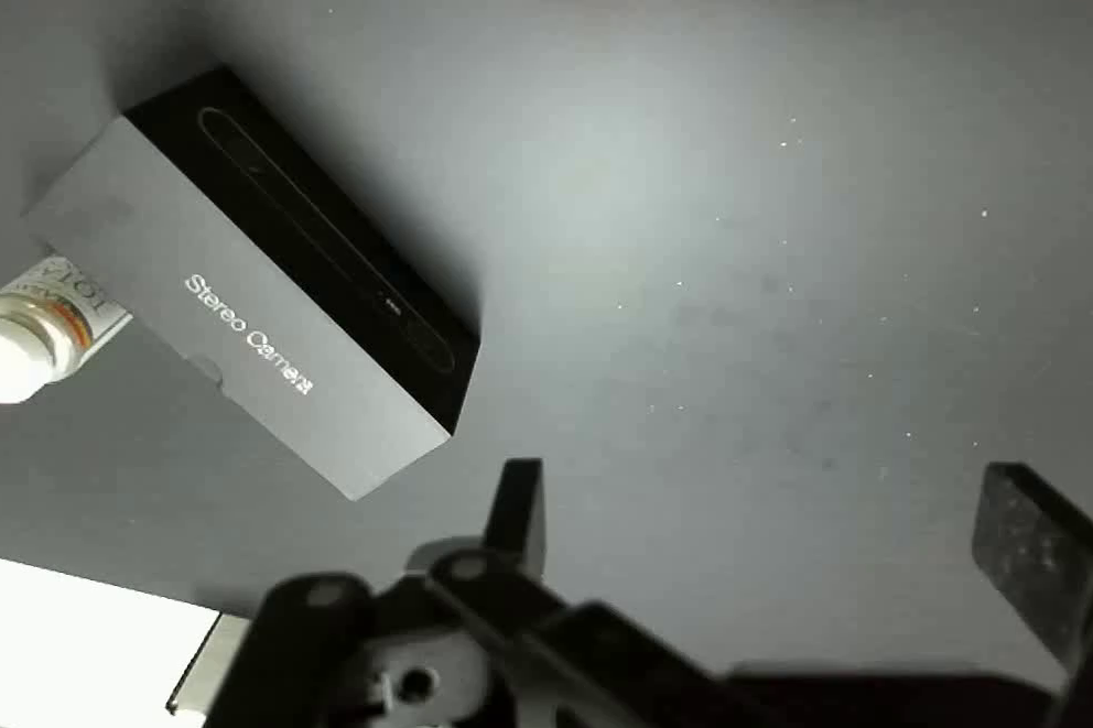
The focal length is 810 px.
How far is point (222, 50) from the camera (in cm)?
40.5
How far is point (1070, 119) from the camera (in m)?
0.42
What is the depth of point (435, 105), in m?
0.42
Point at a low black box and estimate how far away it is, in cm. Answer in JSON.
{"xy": [258, 297], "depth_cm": 37.3}
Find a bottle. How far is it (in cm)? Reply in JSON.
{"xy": [50, 308], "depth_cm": 40.3}
